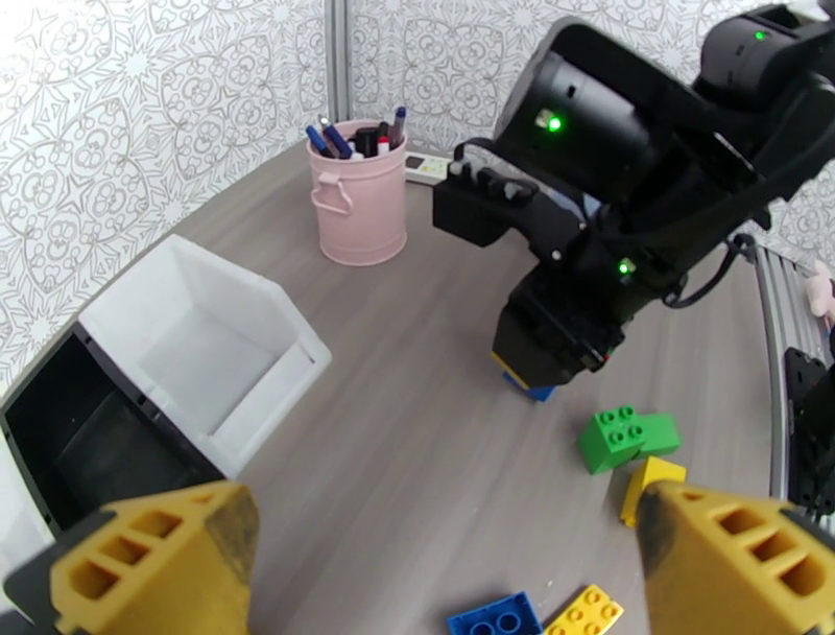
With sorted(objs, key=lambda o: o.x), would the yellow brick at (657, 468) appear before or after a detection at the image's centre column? after
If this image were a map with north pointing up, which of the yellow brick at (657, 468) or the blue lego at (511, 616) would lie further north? the yellow brick
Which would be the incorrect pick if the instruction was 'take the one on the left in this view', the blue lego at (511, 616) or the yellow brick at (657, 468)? the yellow brick
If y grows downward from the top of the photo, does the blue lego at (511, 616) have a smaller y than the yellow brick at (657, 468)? no
